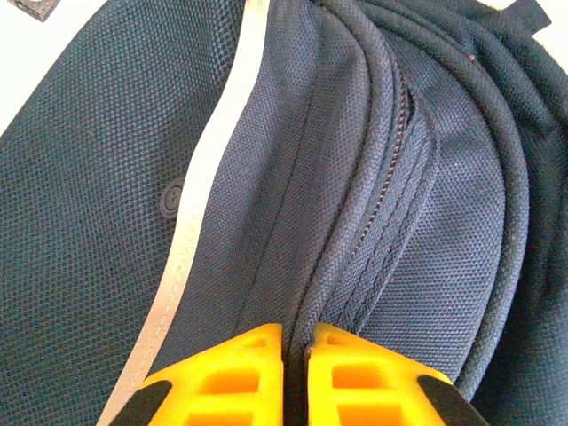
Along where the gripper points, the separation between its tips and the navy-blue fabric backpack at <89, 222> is 1.6 inches.
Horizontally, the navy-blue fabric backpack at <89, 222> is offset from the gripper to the left.
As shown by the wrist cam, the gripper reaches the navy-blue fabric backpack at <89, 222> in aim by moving up.
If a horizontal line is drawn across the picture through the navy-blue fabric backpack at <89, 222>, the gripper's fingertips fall below it.
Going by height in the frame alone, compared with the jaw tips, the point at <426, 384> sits lower.
